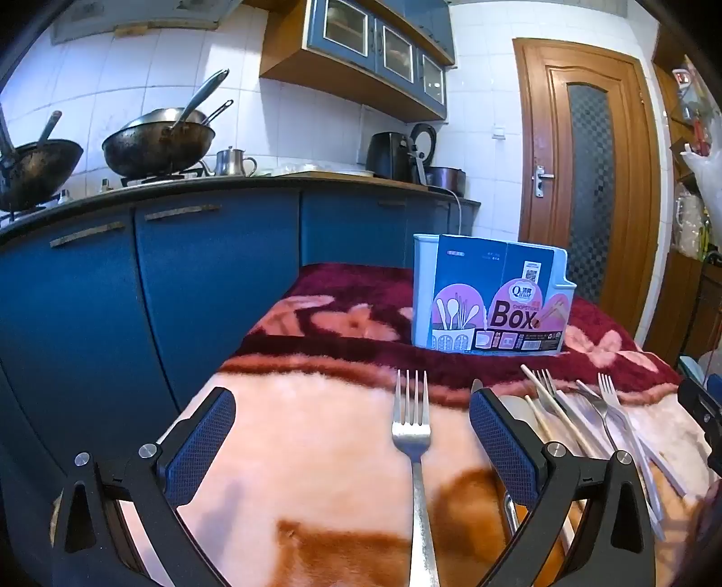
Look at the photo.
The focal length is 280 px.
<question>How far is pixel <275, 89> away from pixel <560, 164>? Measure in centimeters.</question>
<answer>144.6 centimeters</answer>
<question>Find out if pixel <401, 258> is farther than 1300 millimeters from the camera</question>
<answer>no</answer>
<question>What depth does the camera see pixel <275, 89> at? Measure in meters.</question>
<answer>0.883 meters</answer>
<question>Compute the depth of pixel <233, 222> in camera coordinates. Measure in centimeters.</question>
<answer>50.7 centimeters</answer>
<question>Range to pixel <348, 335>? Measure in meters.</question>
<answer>0.318 meters</answer>
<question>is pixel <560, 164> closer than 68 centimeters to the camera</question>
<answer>no</answer>
